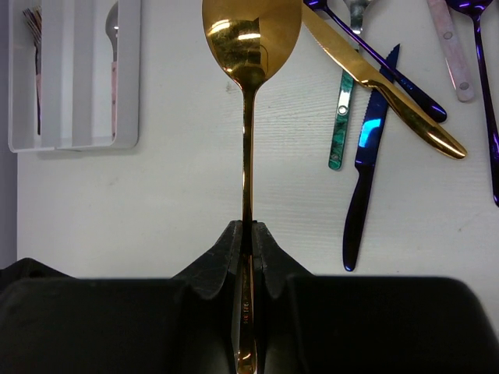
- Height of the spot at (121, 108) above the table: 1.1 inches.
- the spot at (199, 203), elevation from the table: 0.0 inches.
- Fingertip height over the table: 7.0 inches.
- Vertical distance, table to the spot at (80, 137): 0.8 inches.
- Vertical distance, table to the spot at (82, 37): 0.8 inches.
